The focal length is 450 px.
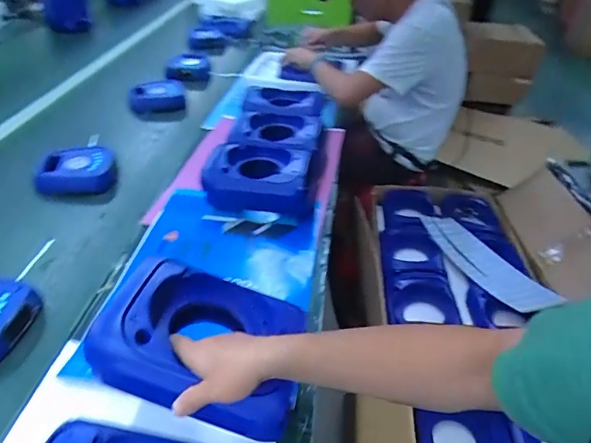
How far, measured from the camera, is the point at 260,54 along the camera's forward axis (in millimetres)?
1588

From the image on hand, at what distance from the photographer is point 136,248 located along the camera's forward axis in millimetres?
831

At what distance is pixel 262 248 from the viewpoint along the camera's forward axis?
0.864 metres

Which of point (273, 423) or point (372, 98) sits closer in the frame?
point (273, 423)

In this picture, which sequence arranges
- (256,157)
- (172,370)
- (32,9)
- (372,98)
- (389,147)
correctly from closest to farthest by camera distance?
(172,370) < (256,157) < (372,98) < (389,147) < (32,9)

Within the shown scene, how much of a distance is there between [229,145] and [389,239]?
22.16 inches

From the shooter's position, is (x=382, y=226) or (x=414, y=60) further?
(x=382, y=226)

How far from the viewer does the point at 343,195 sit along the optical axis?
1.370 meters

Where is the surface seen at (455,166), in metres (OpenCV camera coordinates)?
(0.755, -0.259, 2.108)

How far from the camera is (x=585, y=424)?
25.2cm

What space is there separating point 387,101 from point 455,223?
402mm

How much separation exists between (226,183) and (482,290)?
0.641m

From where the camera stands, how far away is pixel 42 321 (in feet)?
2.378

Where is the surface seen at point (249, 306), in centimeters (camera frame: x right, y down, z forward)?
(-5.9, 10.8, 56.8)

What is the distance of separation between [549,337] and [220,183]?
2.271 ft

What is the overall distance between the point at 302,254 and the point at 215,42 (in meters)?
1.122

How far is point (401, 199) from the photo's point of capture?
142.0 centimetres

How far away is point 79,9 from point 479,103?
6.094 ft

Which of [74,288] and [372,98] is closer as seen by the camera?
[74,288]

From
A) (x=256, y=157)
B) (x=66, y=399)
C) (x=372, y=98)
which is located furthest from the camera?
(x=372, y=98)

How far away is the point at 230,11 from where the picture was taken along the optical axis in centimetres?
160.1

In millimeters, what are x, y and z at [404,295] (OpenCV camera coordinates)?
(266, 180, 1086)

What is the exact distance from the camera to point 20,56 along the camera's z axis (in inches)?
70.37
